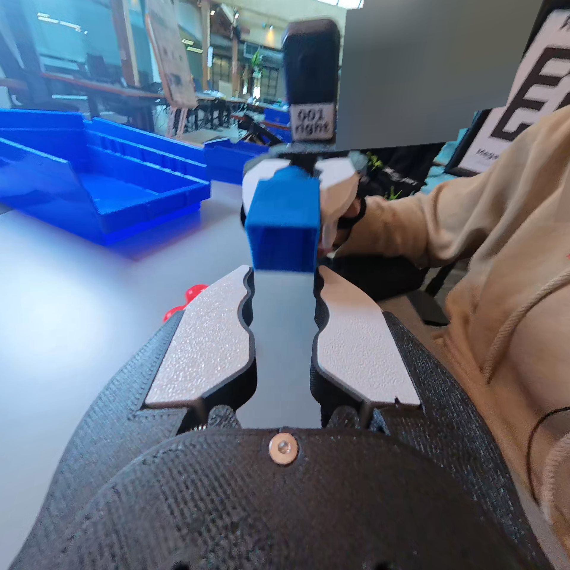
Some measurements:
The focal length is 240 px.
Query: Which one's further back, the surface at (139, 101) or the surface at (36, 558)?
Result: surface at (139, 101)
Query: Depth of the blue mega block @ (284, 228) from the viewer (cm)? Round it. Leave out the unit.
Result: 10
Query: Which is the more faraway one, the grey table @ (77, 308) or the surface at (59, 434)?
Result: grey table @ (77, 308)
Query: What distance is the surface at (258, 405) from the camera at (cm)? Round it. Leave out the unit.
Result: 18
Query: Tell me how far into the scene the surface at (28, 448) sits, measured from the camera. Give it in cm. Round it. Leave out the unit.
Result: 14
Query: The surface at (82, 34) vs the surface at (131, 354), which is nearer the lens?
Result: surface at (131, 354)
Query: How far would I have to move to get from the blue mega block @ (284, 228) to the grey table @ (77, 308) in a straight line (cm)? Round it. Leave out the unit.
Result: 23
